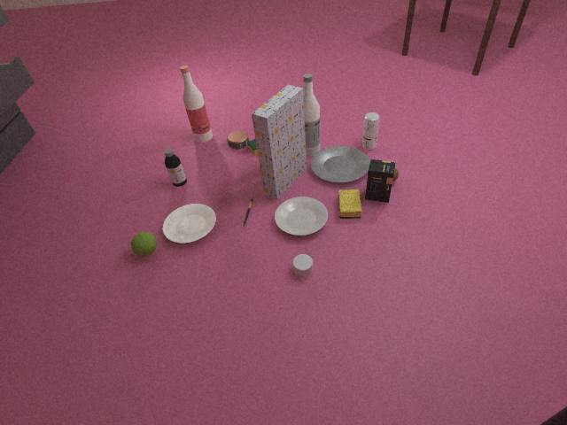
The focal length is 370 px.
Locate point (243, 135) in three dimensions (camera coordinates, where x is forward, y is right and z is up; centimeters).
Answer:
(146.8, -16.1, 30.6)

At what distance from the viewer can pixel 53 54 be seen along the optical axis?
2.352 m

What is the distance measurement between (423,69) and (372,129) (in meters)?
0.726

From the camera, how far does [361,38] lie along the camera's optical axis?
2131mm

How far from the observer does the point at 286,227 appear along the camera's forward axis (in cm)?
113.7

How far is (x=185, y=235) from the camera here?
3.812 feet

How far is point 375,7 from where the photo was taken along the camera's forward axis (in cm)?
247.0

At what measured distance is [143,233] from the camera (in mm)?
1098

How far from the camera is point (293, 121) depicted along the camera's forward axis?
1146 mm

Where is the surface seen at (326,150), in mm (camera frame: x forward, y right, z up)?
(1391, 162, 236)

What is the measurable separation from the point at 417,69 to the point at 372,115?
701 millimetres

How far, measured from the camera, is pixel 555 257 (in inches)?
39.35

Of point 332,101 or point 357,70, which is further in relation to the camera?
point 357,70

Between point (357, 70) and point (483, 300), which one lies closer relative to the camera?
point (483, 300)

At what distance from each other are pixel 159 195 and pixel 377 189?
0.753 m

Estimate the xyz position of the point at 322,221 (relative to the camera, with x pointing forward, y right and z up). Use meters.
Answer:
(1.139, 0.119, -0.029)

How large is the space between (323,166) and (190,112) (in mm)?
557

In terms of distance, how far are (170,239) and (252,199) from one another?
0.294 m

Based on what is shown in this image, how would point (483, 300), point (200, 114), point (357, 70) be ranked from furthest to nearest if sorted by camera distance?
point (357, 70), point (200, 114), point (483, 300)

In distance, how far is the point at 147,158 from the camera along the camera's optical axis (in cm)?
147.2

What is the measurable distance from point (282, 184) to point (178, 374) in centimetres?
64.5

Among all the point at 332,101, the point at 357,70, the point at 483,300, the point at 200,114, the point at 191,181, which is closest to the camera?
the point at 483,300
